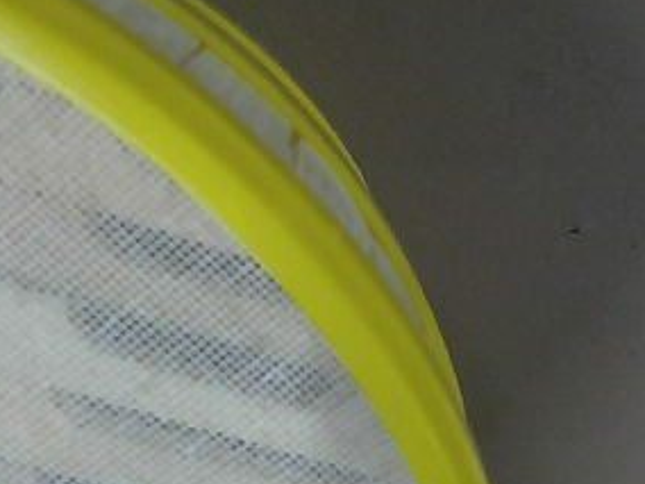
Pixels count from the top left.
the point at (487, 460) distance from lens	10.6 in.
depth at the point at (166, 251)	5.8 in.
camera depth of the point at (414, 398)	4.8 in.
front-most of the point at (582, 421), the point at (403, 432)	The point at (403, 432).
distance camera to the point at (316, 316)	4.7 in.
